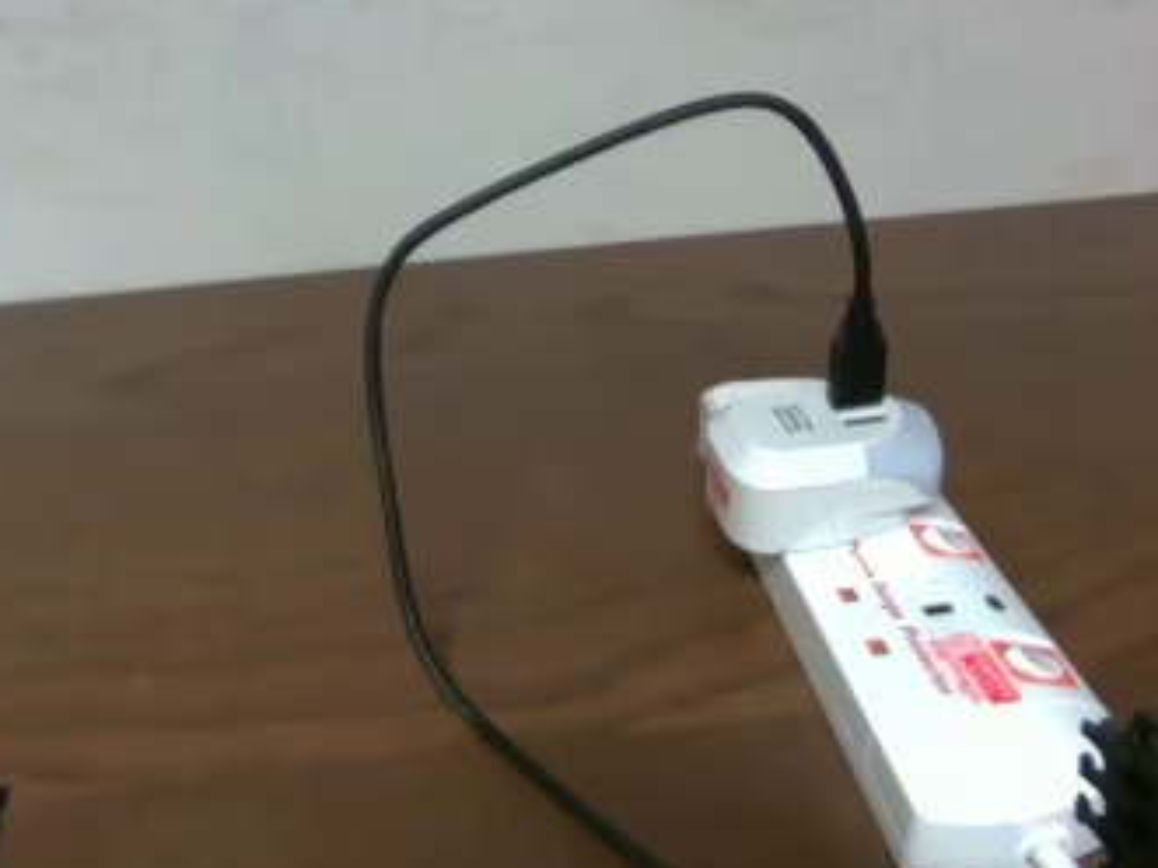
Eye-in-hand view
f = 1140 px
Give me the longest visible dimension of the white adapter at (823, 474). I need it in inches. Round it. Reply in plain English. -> It's about 3 inches long.
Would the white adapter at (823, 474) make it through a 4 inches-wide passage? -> yes
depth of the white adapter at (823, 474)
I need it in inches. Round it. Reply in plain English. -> About 13 inches.
